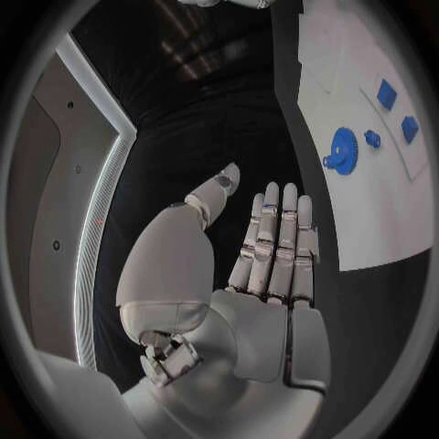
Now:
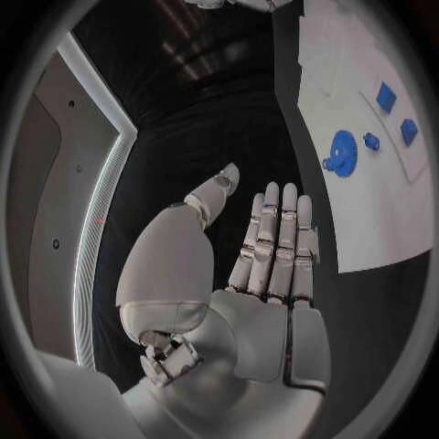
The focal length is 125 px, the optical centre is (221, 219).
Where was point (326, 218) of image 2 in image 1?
[326, 216]
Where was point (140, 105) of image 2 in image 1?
[139, 105]
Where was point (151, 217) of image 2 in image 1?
[151, 217]
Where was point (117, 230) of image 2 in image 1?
[117, 230]
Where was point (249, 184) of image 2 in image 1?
[249, 183]
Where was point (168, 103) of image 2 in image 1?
[168, 103]
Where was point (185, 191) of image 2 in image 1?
[185, 191]
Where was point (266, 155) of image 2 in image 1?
[266, 154]
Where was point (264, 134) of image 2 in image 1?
[264, 133]
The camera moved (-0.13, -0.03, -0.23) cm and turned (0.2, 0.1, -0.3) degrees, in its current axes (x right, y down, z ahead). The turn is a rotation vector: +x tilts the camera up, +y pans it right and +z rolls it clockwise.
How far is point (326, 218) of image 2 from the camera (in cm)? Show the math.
Match in image 1: (326, 216)
Lens distortion: too large to triangulate
Depth ≈ 22.3 cm
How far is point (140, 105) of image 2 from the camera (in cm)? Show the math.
Match in image 1: (139, 105)
Lens distortion: too large to triangulate
Depth ≈ 114.2 cm
